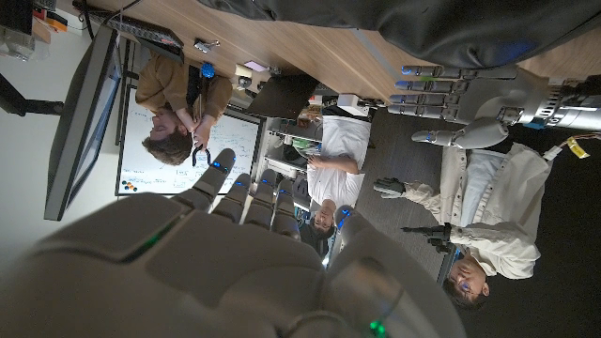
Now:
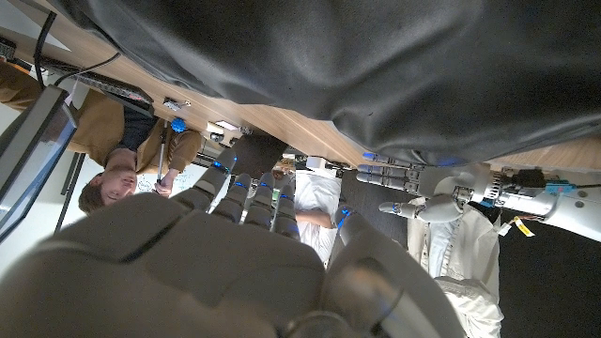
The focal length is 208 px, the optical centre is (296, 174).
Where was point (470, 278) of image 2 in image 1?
[508, 221]
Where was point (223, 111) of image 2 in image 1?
[253, 47]
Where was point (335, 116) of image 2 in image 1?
[383, 23]
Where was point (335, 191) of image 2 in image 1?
[364, 136]
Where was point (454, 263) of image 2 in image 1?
[492, 205]
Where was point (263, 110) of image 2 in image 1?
[296, 37]
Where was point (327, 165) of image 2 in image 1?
[359, 103]
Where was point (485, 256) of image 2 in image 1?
[528, 198]
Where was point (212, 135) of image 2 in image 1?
[241, 80]
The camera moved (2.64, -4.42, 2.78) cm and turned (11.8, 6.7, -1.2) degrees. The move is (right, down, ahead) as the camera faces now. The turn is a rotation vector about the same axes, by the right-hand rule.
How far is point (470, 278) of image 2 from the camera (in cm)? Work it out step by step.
Same point in image 1: (508, 221)
Lens distortion: small, but non-square pixels can throw off triangulation
Estimated depth: about 114.9 cm
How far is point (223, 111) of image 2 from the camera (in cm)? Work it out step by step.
Same point in image 1: (253, 47)
Lens distortion: small, but non-square pixels can throw off triangulation
Estimated depth: about 67.9 cm
